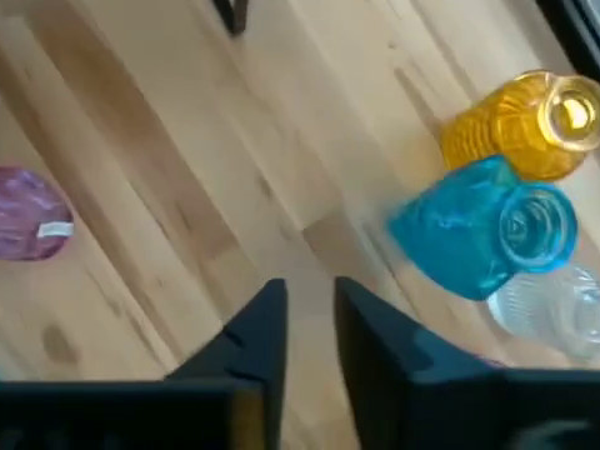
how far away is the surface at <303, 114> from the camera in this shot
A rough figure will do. Approximately 32 cm
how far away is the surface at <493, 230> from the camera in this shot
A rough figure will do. Approximately 23 cm
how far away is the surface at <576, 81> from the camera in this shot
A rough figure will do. Approximately 25 cm
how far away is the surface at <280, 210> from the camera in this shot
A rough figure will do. Approximately 32 cm
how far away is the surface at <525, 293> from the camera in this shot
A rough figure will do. Approximately 31 cm
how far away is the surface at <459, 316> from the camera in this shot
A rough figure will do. Approximately 34 cm
